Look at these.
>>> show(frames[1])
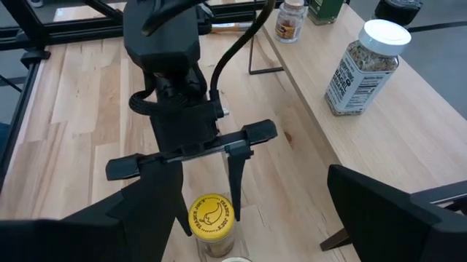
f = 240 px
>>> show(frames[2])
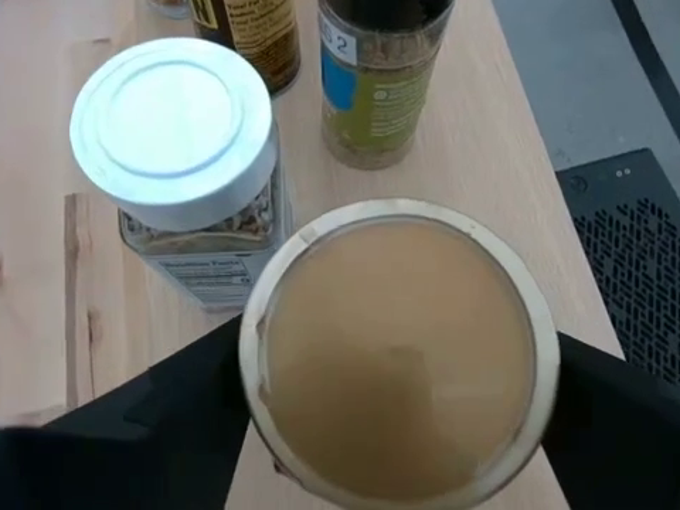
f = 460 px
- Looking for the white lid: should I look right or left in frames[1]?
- Right
